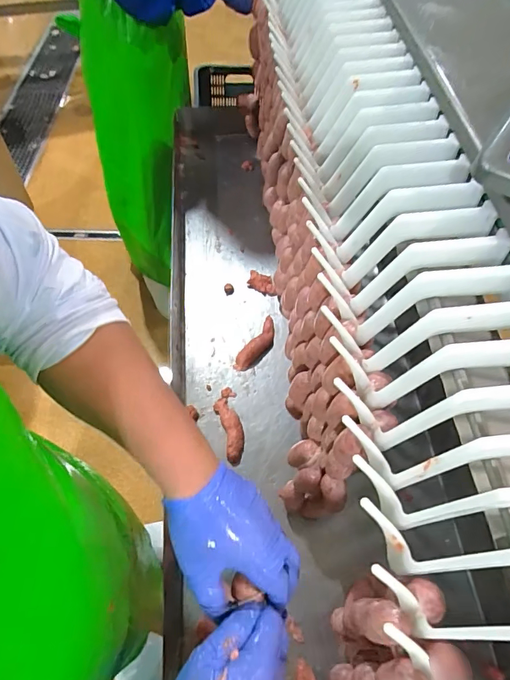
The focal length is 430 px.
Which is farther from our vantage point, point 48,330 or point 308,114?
point 308,114

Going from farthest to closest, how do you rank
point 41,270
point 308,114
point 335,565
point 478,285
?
point 308,114 > point 335,565 > point 478,285 > point 41,270

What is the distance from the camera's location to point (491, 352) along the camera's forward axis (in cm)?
35.2

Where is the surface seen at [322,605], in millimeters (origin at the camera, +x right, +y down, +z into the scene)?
(94, 368, 589)

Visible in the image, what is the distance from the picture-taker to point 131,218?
4.406 ft

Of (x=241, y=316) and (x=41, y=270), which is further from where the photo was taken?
(x=241, y=316)

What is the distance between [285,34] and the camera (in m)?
0.793

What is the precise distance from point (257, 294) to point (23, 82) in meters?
2.267

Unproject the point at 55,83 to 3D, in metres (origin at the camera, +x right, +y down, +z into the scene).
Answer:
(-1.064, -1.364, 2.307)

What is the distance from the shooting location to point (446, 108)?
0.516 meters

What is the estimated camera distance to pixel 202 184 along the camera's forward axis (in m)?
1.075

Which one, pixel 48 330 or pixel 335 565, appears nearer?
pixel 48 330

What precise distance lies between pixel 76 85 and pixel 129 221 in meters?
1.588

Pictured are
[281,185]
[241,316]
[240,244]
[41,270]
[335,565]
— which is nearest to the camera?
[41,270]

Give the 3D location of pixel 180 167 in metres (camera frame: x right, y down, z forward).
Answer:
(-0.179, -0.414, 1.038)

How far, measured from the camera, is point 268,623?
349mm

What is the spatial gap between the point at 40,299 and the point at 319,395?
0.298 metres

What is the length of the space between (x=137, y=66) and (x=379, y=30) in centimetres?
55.1

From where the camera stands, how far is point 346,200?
1.753ft

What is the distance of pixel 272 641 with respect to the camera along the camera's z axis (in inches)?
13.31

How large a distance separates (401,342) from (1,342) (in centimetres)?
34.8

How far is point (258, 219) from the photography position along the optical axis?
0.948m

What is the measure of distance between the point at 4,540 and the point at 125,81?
105.1 centimetres
